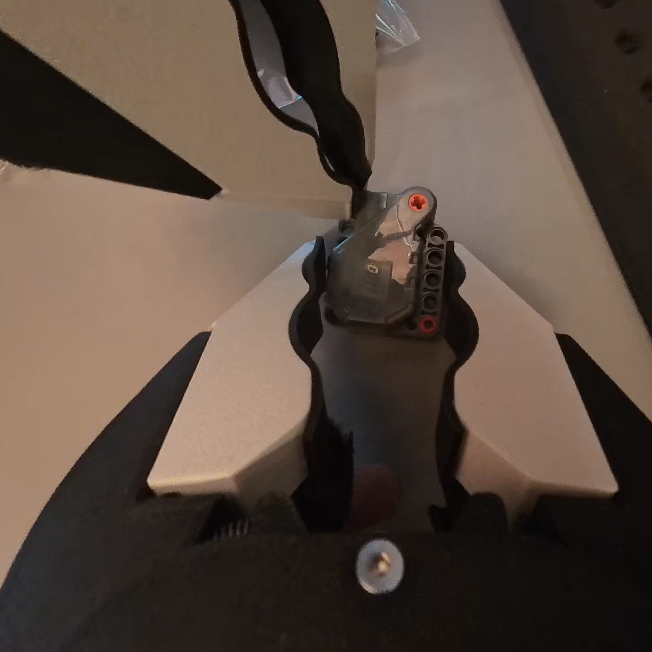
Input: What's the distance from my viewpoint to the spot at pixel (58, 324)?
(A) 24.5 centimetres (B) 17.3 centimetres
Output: (B) 17.3 centimetres
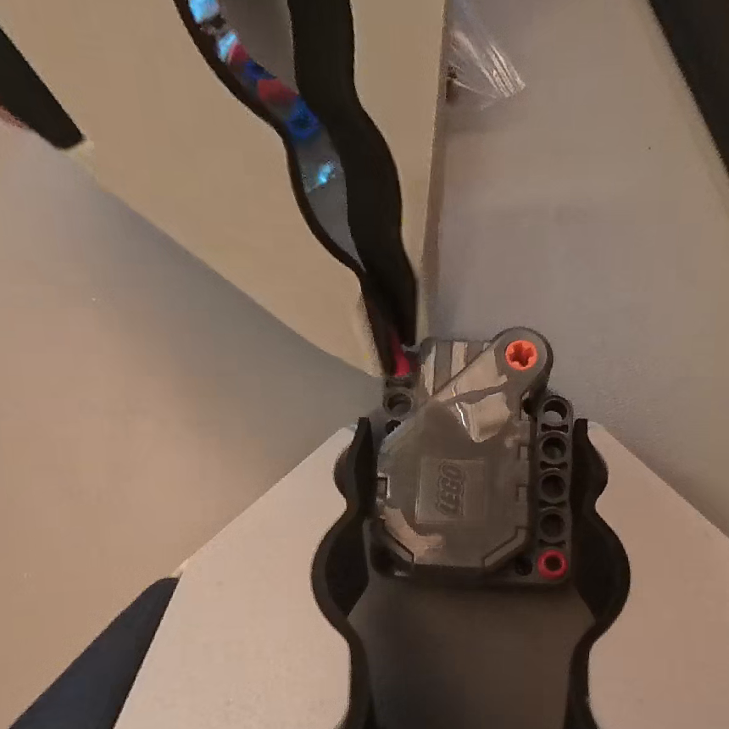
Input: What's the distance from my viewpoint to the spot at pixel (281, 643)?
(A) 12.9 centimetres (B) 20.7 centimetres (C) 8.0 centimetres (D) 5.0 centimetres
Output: (C) 8.0 centimetres
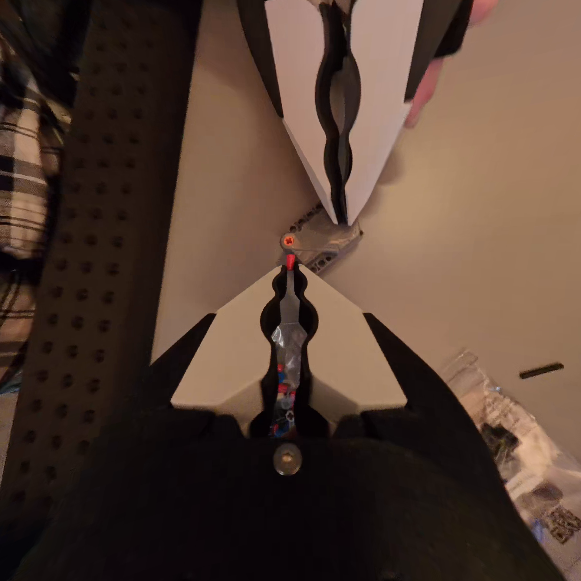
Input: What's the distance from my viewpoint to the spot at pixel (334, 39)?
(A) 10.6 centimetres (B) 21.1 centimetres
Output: (A) 10.6 centimetres
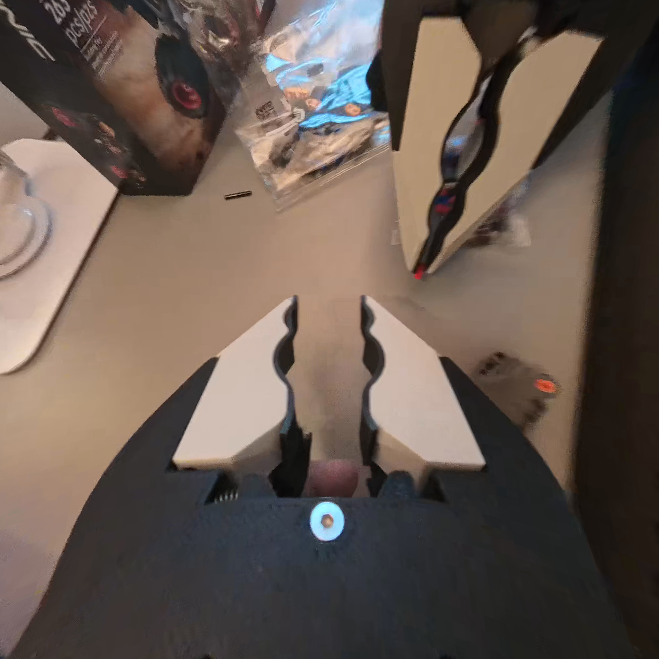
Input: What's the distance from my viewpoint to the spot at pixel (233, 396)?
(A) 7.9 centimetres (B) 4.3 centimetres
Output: (A) 7.9 centimetres
